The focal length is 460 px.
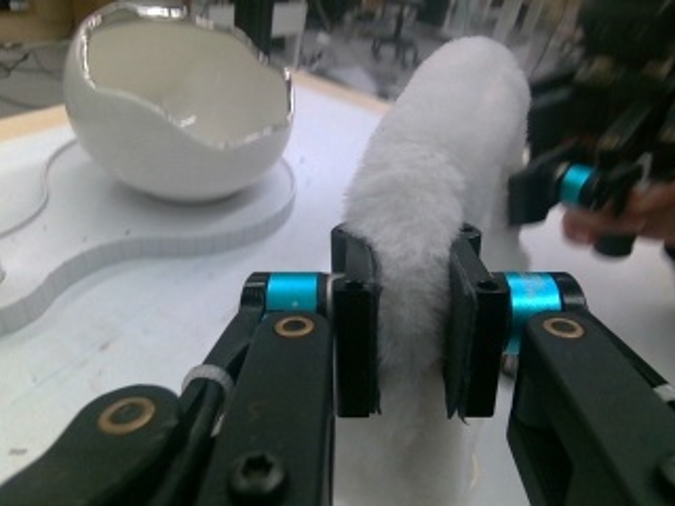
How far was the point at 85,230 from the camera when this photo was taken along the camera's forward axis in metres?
0.267

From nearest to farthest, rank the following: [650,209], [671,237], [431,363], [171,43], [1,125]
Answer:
[431,363] → [650,209] → [671,237] → [171,43] → [1,125]

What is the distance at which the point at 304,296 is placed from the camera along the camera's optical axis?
9.0 centimetres

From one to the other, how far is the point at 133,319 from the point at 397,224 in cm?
18.1

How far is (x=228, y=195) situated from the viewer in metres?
0.301

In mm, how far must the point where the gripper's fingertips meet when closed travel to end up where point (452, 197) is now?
26

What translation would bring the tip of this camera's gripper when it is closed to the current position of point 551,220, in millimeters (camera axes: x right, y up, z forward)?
(180, 37, 294)

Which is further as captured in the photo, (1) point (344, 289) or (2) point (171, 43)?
(2) point (171, 43)

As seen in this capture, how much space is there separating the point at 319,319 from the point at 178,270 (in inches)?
8.43

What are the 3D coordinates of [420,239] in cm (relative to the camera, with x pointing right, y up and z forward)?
(1.8, 0.3, 10.0)

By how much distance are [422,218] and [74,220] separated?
0.240 m

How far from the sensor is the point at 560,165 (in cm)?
21.7

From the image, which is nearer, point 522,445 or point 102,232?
point 522,445

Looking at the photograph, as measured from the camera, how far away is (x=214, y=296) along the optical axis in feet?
0.855

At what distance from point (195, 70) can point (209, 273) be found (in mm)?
150

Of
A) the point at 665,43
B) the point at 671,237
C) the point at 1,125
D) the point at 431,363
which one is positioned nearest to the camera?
the point at 431,363

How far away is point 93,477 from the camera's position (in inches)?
1.95

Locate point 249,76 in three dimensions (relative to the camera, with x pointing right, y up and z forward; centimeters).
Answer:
(-6.1, 12.3, 32.2)

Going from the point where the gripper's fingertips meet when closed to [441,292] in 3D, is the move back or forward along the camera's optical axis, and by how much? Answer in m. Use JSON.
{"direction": "back", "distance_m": 0.018}

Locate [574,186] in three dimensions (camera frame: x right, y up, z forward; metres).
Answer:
(0.112, 0.031, 0.209)

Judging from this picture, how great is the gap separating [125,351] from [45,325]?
0.137ft

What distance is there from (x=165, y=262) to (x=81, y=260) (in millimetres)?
43

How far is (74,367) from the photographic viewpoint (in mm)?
210

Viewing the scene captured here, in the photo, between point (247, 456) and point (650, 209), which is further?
point (650, 209)

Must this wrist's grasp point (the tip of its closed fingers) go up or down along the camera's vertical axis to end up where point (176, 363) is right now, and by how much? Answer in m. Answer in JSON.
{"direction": "down", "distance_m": 0.045}

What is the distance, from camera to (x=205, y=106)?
1.098ft

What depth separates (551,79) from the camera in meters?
0.233
